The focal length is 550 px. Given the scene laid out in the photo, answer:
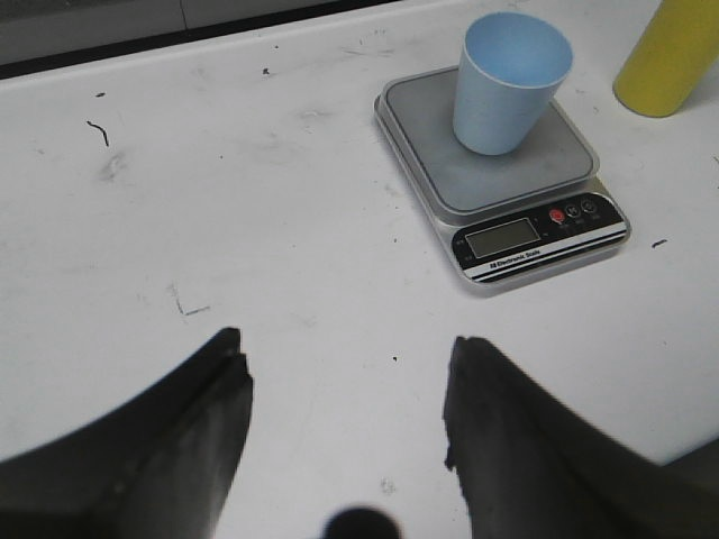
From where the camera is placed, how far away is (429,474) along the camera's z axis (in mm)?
343

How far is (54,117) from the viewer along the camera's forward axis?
0.471 m

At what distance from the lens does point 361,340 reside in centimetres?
38.5

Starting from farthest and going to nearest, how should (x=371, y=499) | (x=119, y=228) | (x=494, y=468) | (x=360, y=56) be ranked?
(x=360, y=56)
(x=119, y=228)
(x=371, y=499)
(x=494, y=468)

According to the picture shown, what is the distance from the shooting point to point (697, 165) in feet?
1.617

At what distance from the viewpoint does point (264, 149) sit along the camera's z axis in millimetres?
469

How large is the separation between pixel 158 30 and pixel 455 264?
35.8 centimetres

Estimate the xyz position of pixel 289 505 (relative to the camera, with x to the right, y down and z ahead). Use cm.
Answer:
(-4.2, 15.5, 32.9)

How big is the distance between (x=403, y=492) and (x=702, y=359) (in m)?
0.236

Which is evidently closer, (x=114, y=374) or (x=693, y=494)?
(x=693, y=494)

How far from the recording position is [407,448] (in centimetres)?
35.0

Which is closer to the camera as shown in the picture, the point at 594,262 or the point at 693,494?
the point at 693,494

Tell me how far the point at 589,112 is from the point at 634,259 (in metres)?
0.158

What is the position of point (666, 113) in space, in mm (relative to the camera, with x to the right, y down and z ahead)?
(284, -121, 516)

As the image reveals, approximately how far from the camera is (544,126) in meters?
0.454

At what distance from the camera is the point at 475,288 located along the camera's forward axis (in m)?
0.412

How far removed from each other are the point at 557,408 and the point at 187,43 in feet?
1.740

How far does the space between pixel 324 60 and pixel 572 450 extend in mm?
504

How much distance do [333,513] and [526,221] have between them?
245 millimetres

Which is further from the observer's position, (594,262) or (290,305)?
(594,262)

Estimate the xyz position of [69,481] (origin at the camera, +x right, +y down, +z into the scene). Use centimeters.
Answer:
(-3.3, 2.7, 6.4)

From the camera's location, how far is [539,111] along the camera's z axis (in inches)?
15.40

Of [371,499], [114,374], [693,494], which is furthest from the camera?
[114,374]
